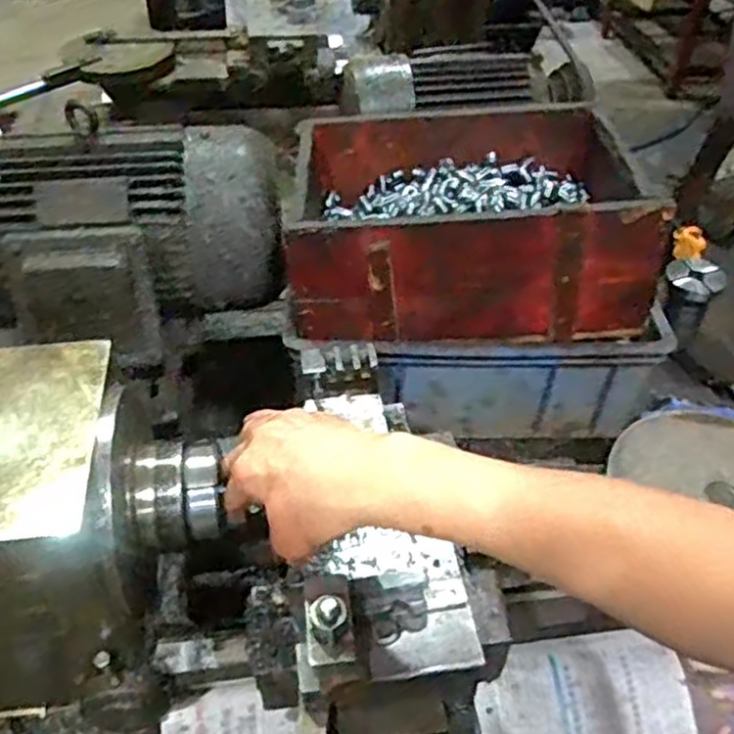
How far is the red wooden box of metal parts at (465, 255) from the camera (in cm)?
76.7
